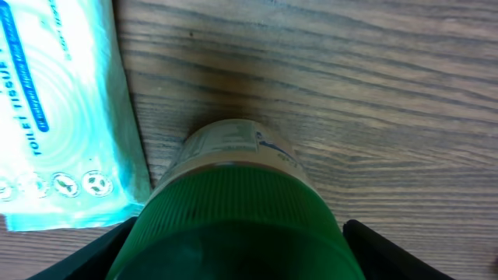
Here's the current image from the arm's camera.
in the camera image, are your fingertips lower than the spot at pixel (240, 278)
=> No.
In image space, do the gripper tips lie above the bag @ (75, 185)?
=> No.
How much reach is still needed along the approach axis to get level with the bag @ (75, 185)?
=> It's 2.5 cm.
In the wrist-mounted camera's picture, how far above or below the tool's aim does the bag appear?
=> Go 0.3 cm up.
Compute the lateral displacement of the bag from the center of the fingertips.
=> For the bag: 8.0 cm to the left.
